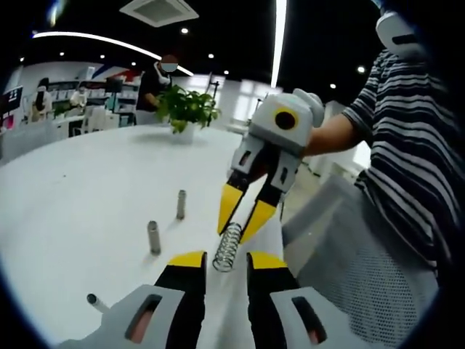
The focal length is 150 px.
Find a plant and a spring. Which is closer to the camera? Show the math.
Plant: at (183, 105), depth ≈ 72.9 cm
Spring: at (235, 232), depth ≈ 13.9 cm
Depths: 13.9 < 72.9
Closer: spring
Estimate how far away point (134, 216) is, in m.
0.240
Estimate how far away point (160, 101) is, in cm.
72.7
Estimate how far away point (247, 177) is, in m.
0.167
